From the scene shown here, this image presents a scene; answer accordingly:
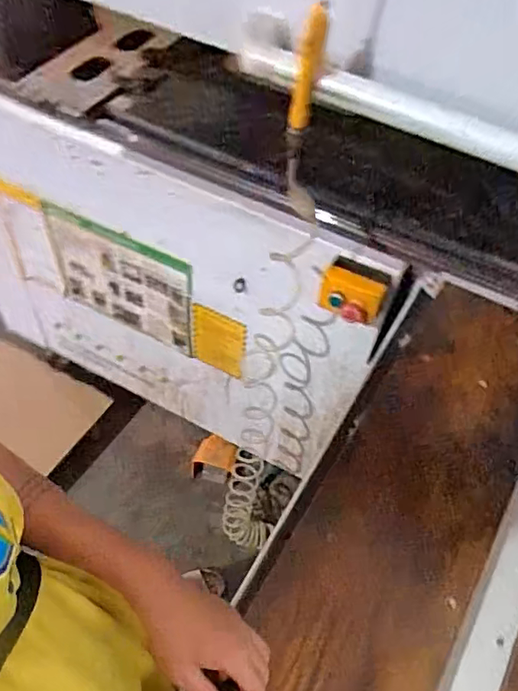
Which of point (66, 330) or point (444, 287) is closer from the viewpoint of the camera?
point (444, 287)

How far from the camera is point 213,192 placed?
3.579 feet

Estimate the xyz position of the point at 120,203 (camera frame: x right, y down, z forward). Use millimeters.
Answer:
(-287, -257, 1180)

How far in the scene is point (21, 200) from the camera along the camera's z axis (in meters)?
1.29

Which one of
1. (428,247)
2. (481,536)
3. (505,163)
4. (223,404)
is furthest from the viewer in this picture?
(223,404)

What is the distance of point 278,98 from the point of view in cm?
115.5

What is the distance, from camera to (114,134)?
1.12 metres

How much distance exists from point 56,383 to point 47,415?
107 mm

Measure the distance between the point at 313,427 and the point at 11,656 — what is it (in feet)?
3.58

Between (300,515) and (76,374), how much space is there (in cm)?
125.3

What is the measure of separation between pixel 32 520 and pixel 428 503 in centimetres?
45.9

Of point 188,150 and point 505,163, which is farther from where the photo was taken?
point 188,150

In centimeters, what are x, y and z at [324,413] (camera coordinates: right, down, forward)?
(15.6, 18.5, 130.2)

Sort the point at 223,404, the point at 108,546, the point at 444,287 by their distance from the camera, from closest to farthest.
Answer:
the point at 108,546 < the point at 444,287 < the point at 223,404

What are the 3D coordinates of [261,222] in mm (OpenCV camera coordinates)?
(0, -194, 1045)

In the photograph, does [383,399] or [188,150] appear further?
[188,150]

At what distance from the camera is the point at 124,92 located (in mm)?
1213

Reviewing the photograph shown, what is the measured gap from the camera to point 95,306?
143.1 centimetres

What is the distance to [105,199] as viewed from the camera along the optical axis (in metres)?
1.19

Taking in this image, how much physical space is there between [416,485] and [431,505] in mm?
31

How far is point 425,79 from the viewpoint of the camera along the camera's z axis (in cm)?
79.8

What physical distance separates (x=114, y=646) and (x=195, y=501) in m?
1.18

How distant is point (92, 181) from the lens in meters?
1.17
